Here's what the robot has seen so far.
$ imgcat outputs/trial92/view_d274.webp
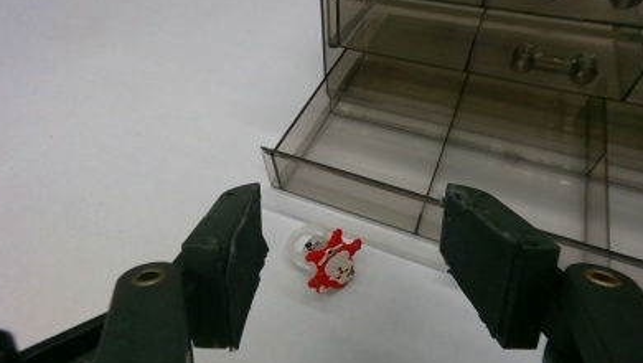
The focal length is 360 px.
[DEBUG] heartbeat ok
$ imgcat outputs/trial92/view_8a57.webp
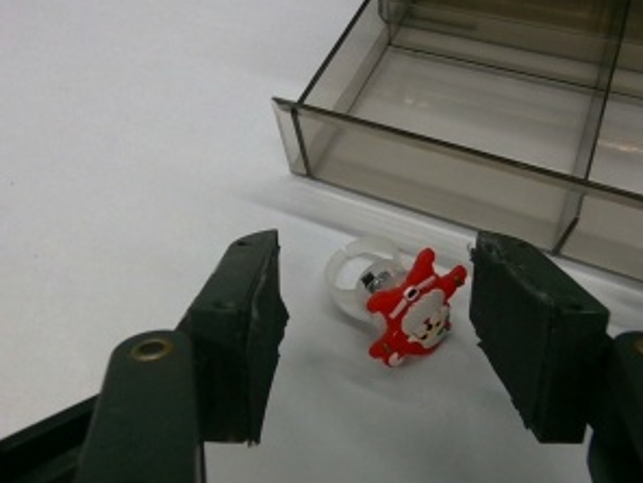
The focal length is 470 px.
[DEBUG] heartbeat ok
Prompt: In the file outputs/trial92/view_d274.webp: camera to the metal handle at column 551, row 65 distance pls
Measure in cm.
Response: 16.3 cm or so.

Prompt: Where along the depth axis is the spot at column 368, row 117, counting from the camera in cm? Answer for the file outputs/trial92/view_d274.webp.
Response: It's about 22.3 cm away.

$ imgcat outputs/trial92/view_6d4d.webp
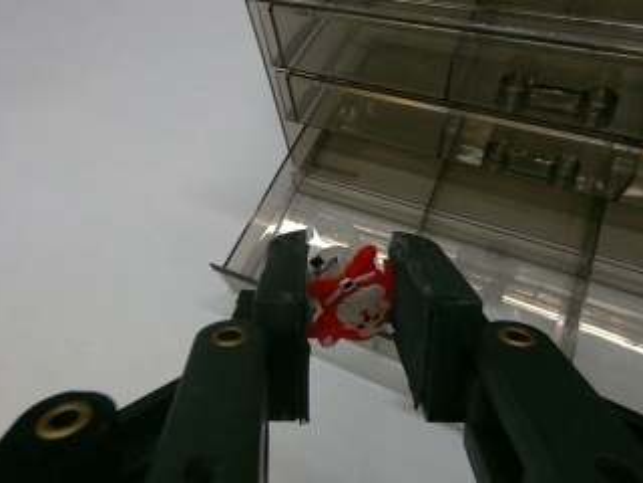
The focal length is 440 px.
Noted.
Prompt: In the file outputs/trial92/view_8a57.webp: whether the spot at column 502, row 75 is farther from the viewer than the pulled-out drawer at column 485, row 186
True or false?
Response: True

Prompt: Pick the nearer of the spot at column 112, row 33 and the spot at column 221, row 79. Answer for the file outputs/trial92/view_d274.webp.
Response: Looks like the spot at column 221, row 79.

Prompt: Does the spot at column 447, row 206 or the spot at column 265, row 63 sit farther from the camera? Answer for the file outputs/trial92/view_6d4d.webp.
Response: My answer is the spot at column 447, row 206.

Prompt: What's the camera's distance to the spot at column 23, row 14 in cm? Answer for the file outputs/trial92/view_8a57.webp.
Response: 21.7 cm or so.

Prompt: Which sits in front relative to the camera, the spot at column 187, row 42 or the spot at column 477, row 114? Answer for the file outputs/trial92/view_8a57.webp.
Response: Pretty sure it's the spot at column 477, row 114.

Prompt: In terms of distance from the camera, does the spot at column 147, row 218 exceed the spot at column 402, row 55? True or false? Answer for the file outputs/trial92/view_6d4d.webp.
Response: True

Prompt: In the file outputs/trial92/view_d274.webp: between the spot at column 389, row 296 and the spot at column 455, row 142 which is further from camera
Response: I'd go with the spot at column 455, row 142.

